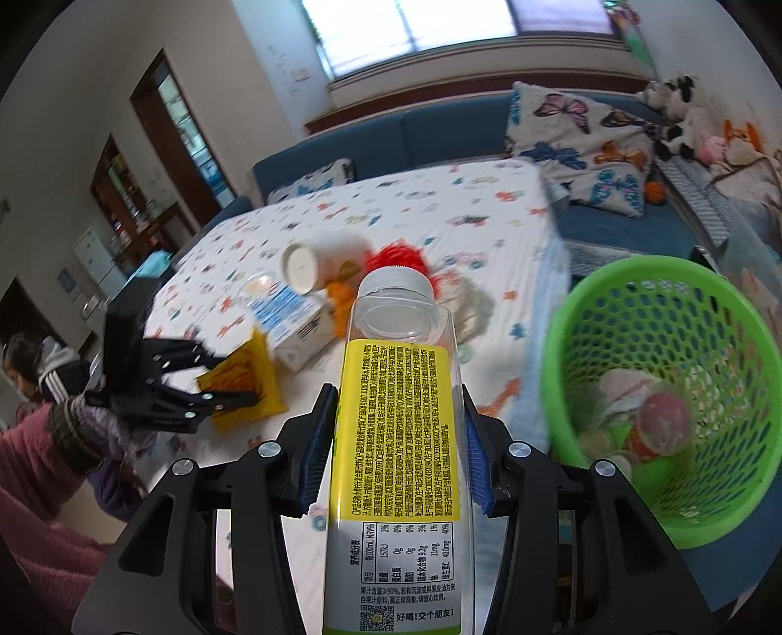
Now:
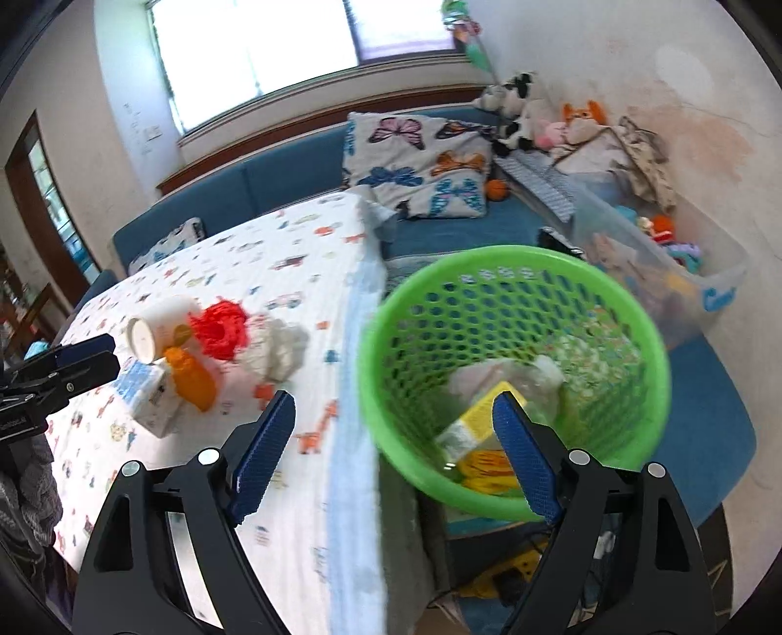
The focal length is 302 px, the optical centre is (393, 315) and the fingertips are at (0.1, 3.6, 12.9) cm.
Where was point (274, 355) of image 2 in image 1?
[461, 316]
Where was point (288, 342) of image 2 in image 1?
[477, 305]
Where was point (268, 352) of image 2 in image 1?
[456, 311]
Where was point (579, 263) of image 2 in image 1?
[743, 300]
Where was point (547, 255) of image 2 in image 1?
[721, 284]
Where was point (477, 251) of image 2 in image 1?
[662, 259]
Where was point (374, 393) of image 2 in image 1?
[557, 380]
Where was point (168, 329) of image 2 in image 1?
[336, 262]
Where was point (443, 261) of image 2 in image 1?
[631, 260]
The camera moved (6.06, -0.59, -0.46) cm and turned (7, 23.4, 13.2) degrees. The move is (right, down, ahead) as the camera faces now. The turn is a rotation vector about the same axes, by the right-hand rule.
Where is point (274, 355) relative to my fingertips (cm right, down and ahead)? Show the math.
Same point in image 1: (461, 316)
Lens distortion: too large to triangulate
Depth ≈ 24.2 cm
Right of the camera ≈ -10.2 cm
Down from the camera ≈ 3.5 cm
From the fingertips = (right, down, depth) - fingertips = (-10.2, 3.5, 24.2) - (0.1, 3.6, 12.9) = (-10.3, -0.1, 11.3) cm
Is that point where the fingertips would close? no
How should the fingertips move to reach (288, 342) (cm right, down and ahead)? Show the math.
Same point in image 1: (477, 305)
Lens distortion: too large to triangulate
Depth ≈ 25.6 cm
Right of the camera ≈ -9.3 cm
Down from the camera ≈ 2.4 cm
From the fingertips = (right, down, depth) - fingertips = (-9.3, 2.4, 25.6) - (0.1, 3.6, 12.9) = (-9.4, -1.2, 12.7) cm
Is that point where the fingertips would close? no
